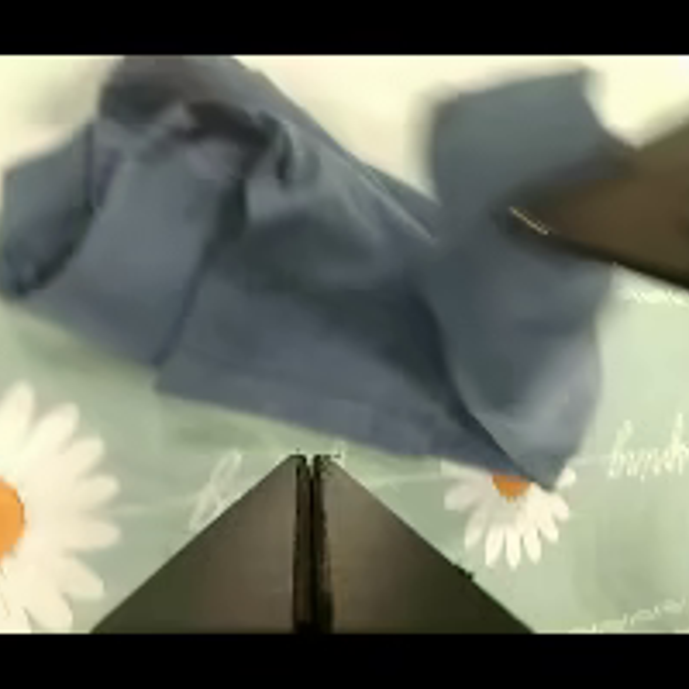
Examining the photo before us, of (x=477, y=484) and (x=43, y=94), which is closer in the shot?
(x=43, y=94)

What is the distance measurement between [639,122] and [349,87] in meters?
0.268

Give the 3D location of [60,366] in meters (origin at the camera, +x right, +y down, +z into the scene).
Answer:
(-0.121, 0.010, 0.350)

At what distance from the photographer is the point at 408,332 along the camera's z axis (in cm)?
46.9

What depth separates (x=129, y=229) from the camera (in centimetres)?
37.3

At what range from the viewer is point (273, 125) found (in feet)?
1.359

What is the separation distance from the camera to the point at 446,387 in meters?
0.485

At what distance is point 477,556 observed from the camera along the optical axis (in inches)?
19.24

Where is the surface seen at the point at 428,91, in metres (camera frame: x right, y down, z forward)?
(0.050, -0.150, 0.493)

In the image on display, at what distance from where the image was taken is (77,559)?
347 mm

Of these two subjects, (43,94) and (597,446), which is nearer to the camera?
(43,94)

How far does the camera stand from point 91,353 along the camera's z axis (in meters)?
0.359

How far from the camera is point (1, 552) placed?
329 mm

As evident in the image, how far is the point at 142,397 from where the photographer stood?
372 mm

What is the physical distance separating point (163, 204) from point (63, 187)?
4.7cm

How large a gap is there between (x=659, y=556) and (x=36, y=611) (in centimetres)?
44.0

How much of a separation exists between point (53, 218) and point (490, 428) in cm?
28.1

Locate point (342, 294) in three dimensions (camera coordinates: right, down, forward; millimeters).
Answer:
(-1, -27, 445)

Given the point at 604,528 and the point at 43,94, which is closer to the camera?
the point at 43,94

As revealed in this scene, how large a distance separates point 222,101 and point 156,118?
0.118 ft

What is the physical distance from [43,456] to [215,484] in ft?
0.271
